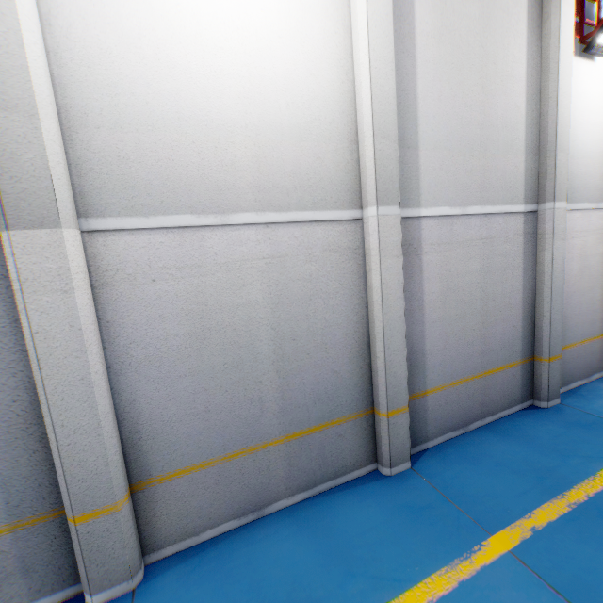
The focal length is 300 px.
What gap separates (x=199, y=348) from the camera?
12.0 ft

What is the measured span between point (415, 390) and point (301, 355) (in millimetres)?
2227

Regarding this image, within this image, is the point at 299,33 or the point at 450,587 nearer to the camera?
the point at 450,587

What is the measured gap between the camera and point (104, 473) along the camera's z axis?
3193 millimetres

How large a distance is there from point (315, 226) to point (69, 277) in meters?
2.81

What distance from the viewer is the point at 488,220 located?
535 centimetres

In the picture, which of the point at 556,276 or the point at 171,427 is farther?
the point at 556,276

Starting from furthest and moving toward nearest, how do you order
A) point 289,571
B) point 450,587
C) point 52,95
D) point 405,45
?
point 405,45 > point 289,571 > point 450,587 > point 52,95

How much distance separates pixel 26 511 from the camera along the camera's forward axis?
3160 mm

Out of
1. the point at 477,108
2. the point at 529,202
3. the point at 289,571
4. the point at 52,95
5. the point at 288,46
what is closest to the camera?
the point at 52,95

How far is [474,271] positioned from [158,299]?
200 inches

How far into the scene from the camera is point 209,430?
381cm

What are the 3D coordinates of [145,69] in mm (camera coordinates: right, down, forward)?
(-1640, -2443, 3172)

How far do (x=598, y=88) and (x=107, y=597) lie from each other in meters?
11.6

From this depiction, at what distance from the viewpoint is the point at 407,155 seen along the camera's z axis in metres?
4.55

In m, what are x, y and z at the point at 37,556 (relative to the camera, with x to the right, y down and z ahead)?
(-2.84, 2.74, 3.24)

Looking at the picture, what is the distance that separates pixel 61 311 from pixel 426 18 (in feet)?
20.1

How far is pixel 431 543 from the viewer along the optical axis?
363 centimetres

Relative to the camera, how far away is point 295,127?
3848 mm

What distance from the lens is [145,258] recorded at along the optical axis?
335 centimetres

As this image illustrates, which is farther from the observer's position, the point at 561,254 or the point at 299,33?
the point at 561,254

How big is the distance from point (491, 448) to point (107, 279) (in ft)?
20.7

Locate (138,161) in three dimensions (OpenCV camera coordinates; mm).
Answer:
(-1750, -1498, 3229)
